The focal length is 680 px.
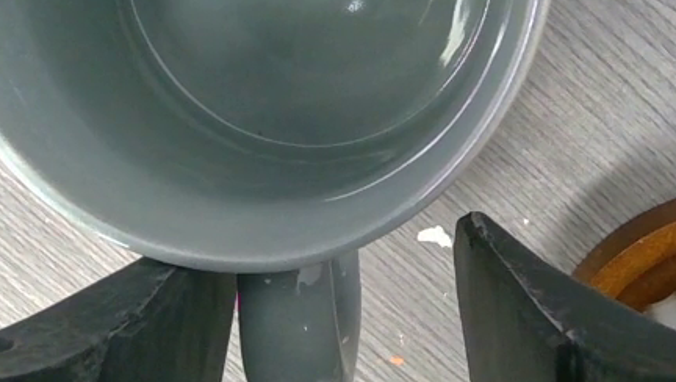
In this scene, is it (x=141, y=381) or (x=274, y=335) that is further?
(x=274, y=335)

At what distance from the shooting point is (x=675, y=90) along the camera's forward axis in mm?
179

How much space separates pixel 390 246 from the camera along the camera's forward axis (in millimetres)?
209

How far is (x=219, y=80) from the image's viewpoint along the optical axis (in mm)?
157

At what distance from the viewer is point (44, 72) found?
4.31 inches

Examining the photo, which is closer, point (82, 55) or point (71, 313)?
point (71, 313)

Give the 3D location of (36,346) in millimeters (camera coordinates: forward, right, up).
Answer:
(77, -33, -17)

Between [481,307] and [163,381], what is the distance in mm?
55

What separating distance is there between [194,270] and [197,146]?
0.038m

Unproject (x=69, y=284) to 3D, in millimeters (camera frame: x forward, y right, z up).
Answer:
(231, -90, -31)

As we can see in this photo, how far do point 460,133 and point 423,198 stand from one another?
0.034 feet

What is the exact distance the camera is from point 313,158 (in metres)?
0.154

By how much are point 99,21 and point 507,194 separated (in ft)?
0.397

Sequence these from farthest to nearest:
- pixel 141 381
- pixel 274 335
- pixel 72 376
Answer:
pixel 274 335 → pixel 141 381 → pixel 72 376

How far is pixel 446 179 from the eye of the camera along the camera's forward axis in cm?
9.5

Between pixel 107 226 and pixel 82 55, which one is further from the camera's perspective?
pixel 82 55

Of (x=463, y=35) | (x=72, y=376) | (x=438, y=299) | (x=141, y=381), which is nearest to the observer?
(x=72, y=376)

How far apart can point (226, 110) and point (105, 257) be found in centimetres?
9.3

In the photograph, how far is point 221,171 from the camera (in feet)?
0.435

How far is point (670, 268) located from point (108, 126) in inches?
6.02

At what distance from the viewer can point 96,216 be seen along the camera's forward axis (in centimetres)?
10.2

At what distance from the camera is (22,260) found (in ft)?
0.755

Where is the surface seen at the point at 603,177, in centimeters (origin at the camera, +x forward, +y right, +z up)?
(19.1, 7.6, 0.4)
